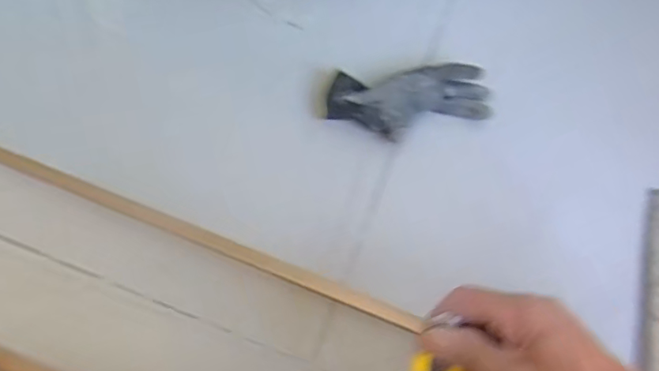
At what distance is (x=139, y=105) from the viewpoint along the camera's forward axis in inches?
31.71

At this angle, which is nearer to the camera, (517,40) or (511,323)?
(511,323)

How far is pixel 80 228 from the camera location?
0.650 m

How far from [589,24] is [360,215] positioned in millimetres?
380

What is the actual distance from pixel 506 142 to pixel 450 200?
0.097m

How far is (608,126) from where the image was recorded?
2.161 ft

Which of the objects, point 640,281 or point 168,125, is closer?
point 640,281

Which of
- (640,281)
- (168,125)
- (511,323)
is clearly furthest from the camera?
(168,125)

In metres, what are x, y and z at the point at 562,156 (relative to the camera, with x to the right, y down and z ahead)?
(0.277, -0.034, 0.660)

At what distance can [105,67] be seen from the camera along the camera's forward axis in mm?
806

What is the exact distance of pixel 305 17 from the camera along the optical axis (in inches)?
30.72

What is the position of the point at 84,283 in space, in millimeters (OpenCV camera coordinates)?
(-281, 113, 637)

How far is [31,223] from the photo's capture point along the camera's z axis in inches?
25.84

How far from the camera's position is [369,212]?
0.677 m

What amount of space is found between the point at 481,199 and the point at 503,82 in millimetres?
152

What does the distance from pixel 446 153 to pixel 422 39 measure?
0.615 feet

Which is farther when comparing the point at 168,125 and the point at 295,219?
the point at 168,125

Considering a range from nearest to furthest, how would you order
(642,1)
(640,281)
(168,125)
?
(640,281)
(642,1)
(168,125)

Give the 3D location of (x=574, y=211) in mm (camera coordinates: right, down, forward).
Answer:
(286, 30, 649)

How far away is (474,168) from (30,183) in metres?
0.544

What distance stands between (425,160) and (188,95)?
35.0cm

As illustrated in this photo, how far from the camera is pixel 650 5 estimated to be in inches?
26.58

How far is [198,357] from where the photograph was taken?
61.6 cm
